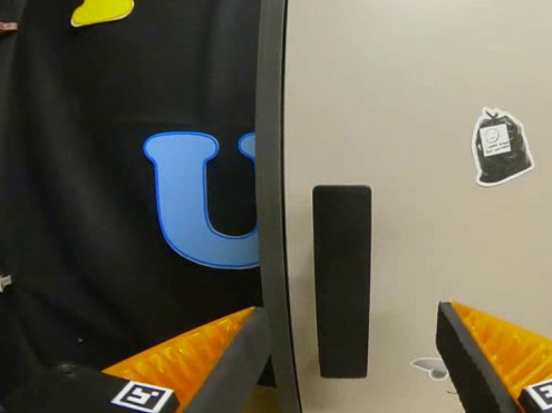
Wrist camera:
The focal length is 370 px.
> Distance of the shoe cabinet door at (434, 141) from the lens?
19.3 centimetres.
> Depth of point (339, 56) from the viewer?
19.5 centimetres.
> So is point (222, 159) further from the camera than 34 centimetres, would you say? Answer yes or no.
Yes.
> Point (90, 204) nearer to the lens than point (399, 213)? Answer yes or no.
No.
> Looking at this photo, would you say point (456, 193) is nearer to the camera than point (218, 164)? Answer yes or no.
Yes.
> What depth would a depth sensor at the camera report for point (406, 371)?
23.2 centimetres.
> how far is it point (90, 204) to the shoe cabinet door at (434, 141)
70.5 centimetres.
